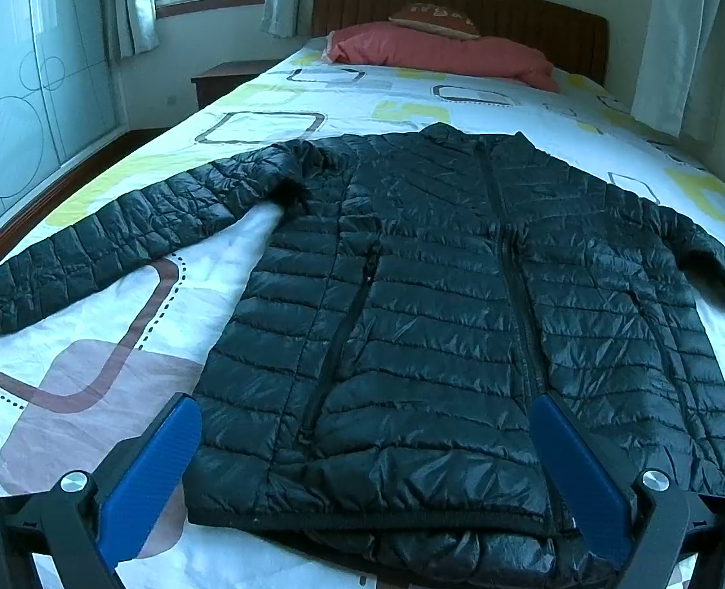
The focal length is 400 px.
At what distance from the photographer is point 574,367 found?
0.306m

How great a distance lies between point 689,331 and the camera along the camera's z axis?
1.120 feet

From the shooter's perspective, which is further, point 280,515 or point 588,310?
point 588,310

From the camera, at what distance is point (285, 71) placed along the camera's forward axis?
3.748ft

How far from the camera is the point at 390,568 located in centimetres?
19.0

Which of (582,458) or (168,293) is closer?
(582,458)

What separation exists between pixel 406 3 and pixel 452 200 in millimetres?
1607

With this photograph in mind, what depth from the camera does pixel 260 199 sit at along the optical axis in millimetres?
444

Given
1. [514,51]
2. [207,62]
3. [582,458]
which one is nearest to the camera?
[582,458]

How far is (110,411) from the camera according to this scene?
0.259m

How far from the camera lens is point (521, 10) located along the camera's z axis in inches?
56.62

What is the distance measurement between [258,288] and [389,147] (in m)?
0.357

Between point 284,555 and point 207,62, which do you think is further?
point 207,62

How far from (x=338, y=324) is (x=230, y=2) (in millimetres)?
2148

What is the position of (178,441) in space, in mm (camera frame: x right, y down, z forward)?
(-48, 38, 91)

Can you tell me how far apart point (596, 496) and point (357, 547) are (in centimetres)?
16.0

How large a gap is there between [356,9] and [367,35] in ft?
1.515

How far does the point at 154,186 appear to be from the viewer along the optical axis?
19.14 inches

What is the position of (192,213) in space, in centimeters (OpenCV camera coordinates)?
(-20.3, -9.6, 43.6)

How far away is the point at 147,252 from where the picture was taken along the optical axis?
1.263ft

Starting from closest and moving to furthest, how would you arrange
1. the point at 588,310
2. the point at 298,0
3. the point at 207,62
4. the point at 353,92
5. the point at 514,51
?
the point at 588,310
the point at 353,92
the point at 514,51
the point at 298,0
the point at 207,62

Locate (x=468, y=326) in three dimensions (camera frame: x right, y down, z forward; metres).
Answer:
(0.091, 0.028, 0.334)

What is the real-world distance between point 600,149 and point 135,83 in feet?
8.126
